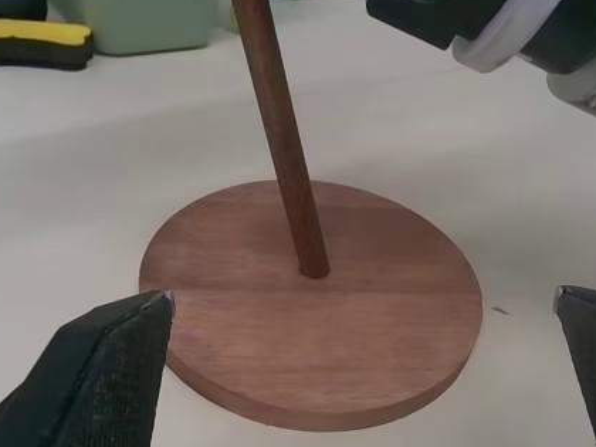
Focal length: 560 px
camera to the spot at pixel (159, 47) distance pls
45 centimeters.
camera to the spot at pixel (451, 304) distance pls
22 centimeters.
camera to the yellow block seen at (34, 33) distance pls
40 centimeters.
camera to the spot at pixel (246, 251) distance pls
24 centimeters.
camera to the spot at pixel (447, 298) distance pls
22 centimeters.
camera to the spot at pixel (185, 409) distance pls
18 centimeters.
